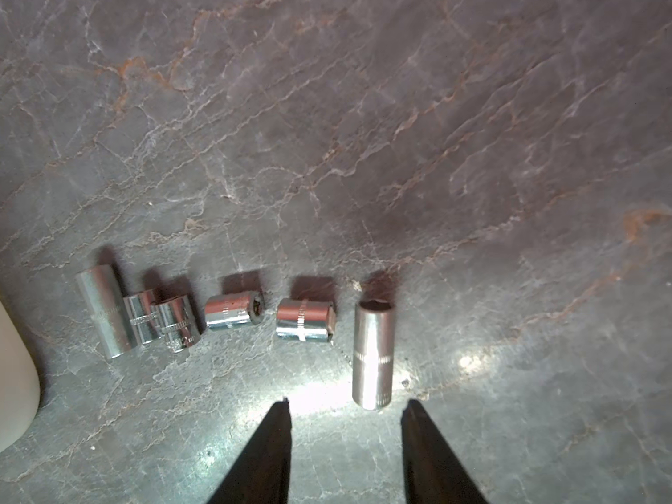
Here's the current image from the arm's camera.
Comparing pixel (x=341, y=396) and pixel (x=583, y=181), the more distant object is pixel (x=341, y=396).
